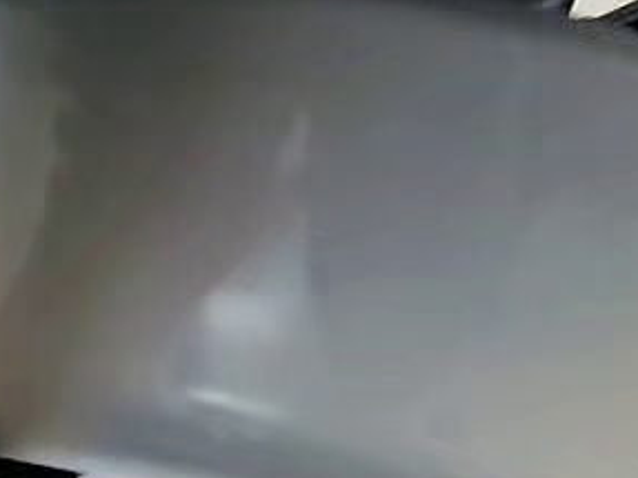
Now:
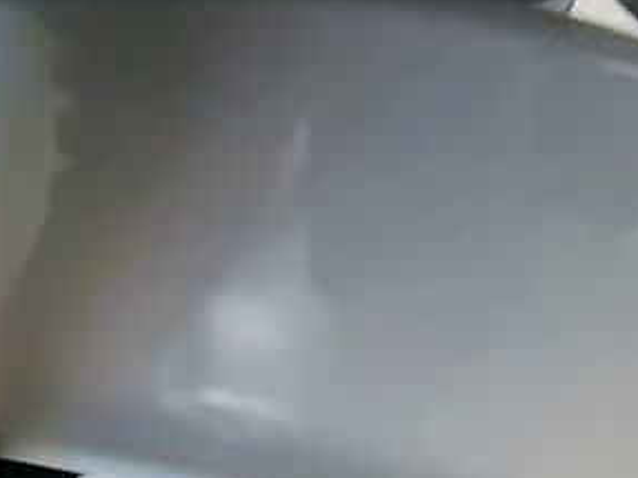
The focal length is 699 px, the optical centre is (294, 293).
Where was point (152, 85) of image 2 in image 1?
moved
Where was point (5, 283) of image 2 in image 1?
moved
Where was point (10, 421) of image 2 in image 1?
on the gripper
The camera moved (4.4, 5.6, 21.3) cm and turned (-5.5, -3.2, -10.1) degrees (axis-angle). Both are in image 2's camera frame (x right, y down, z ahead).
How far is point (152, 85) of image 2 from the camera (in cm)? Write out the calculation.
Match in image 1: it moved, so can't triangulate
Depth ≈ 6.7 cm
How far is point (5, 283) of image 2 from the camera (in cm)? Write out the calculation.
Match in image 1: it moved, so can't triangulate
Depth ≈ 7.6 cm
